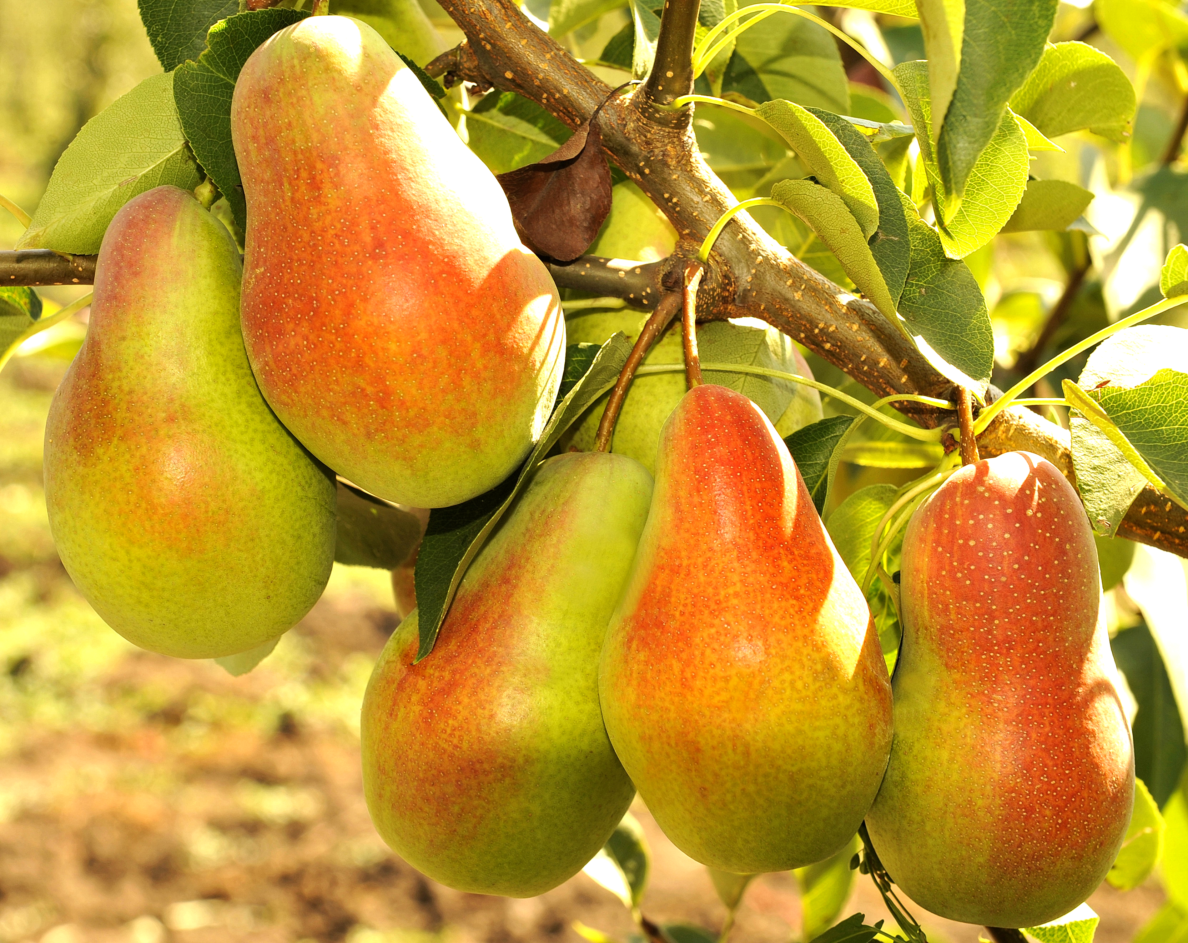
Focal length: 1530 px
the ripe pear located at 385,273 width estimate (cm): 6
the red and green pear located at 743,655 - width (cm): 6
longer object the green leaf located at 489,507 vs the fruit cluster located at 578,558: fruit cluster
